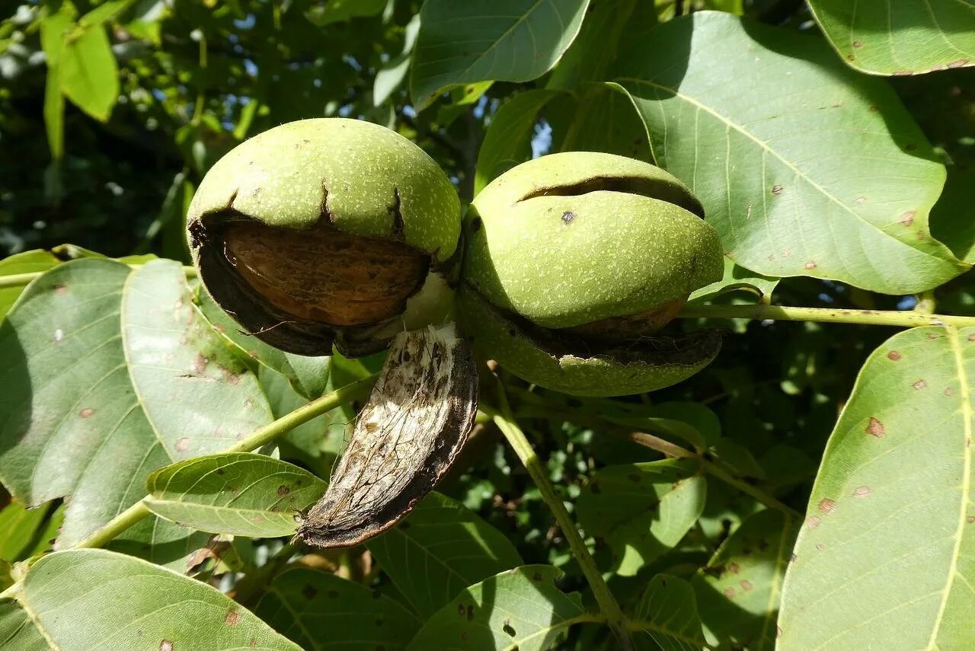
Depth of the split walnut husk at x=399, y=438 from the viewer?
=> ~184 millimeters
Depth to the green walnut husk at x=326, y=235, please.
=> ~180 millimeters
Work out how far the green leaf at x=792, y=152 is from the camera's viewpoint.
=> ~208 millimeters
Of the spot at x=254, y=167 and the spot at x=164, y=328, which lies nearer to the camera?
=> The spot at x=254, y=167
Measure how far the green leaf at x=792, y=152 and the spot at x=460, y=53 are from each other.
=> ~72 millimeters
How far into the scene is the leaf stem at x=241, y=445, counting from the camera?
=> ~195 millimeters
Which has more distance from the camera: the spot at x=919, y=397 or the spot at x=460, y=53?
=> The spot at x=460, y=53
